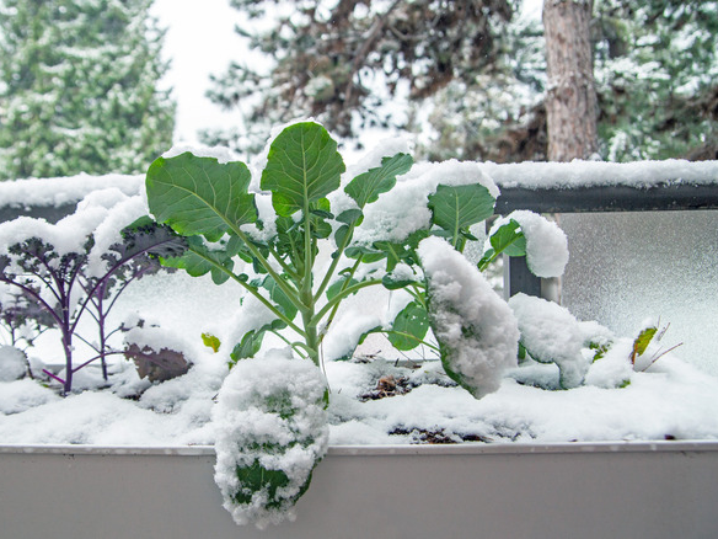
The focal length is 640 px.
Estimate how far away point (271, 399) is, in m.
0.65
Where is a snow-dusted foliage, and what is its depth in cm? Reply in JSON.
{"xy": [63, 266], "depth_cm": 82.1}
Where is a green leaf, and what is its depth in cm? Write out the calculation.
Position in the image: (199, 195)
Edge pixels: (146, 183), (256, 206)
Size in the image = sqrt((256 - 146)**2 + (206 - 183)**2) = 112 px
Physical size ~ 12.1 cm
Distance = focal length * physical size / size in the image = 640 * 12.1 / 112 = 69.1 cm
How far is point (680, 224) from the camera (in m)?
1.06
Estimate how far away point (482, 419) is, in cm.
70.5
